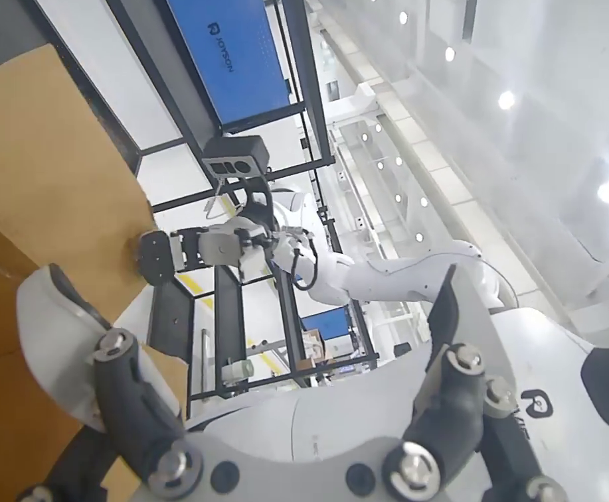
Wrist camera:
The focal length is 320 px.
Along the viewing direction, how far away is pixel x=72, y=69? approximately 35.2 inches
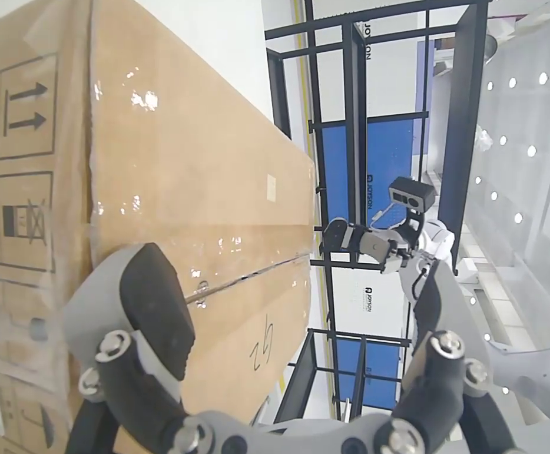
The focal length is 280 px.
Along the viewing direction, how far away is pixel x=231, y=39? approximately 19.3 inches
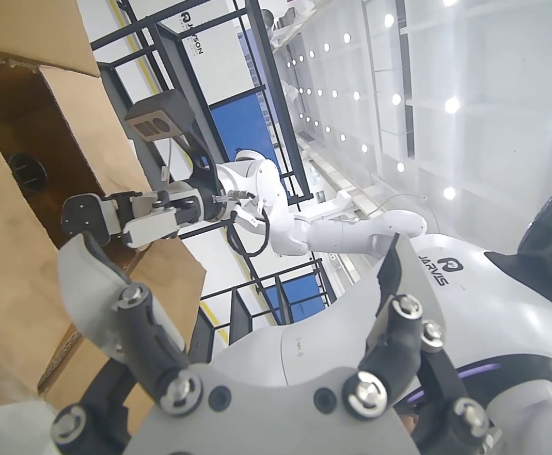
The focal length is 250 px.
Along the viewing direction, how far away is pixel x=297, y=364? approximately 17.9 inches
